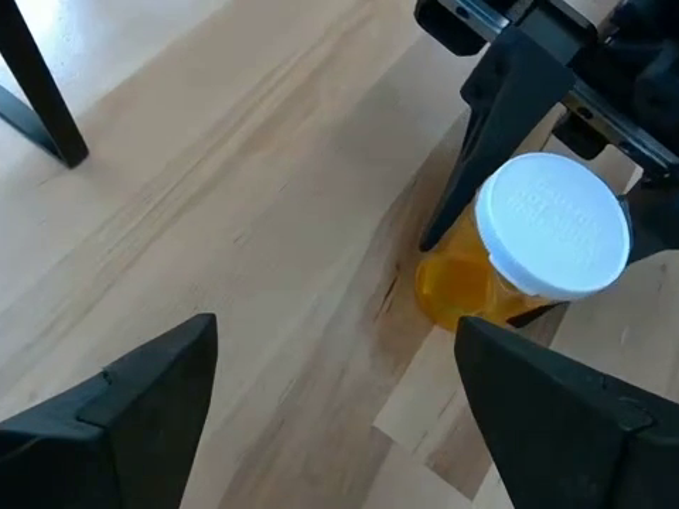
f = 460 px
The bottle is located 0.058 m from the end effector's fingertips.
